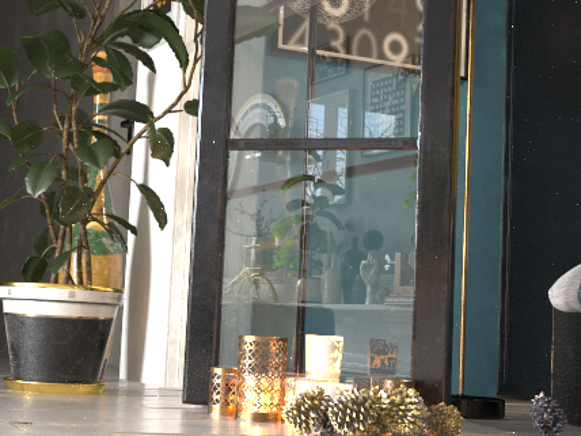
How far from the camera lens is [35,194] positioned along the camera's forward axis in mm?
3225

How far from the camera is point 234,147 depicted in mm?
3001

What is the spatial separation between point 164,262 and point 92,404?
111 cm

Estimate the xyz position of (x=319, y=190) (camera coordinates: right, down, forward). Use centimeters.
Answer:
(7, -7, 293)

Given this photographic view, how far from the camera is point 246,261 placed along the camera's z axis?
297 cm

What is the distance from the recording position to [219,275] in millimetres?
2971

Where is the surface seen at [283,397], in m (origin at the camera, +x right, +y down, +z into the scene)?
(-0.02, 0.43, 2.89)

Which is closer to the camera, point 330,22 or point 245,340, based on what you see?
point 245,340

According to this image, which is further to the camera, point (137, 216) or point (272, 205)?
point (137, 216)

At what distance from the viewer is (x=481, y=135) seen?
15.1ft

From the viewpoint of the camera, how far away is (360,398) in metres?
2.37

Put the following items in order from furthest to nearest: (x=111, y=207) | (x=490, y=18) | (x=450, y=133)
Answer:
(x=490, y=18) → (x=111, y=207) → (x=450, y=133)

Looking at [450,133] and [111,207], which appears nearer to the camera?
[450,133]

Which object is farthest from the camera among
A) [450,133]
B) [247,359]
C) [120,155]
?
[120,155]

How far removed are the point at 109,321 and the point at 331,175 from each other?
32.3 inches

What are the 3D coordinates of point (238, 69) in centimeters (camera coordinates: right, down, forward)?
(-13, -37, 302)

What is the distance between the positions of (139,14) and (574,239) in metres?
1.80

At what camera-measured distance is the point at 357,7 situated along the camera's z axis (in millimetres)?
2951

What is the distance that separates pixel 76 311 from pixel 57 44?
774 millimetres

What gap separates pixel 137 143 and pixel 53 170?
109 centimetres

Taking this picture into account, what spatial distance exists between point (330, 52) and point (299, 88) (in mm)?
117

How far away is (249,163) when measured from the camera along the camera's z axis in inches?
118

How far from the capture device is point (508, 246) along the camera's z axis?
457 cm
